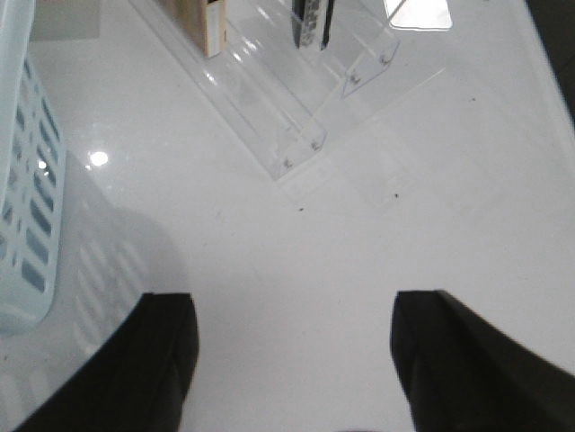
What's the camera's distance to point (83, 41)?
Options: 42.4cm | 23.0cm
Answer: 42.4cm
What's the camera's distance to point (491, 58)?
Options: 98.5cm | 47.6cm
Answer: 47.6cm
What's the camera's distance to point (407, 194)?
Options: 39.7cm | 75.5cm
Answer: 39.7cm
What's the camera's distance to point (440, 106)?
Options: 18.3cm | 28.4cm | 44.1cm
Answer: 44.1cm
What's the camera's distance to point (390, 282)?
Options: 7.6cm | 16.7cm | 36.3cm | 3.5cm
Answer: 36.3cm
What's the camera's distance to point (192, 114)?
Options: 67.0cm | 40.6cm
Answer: 40.6cm
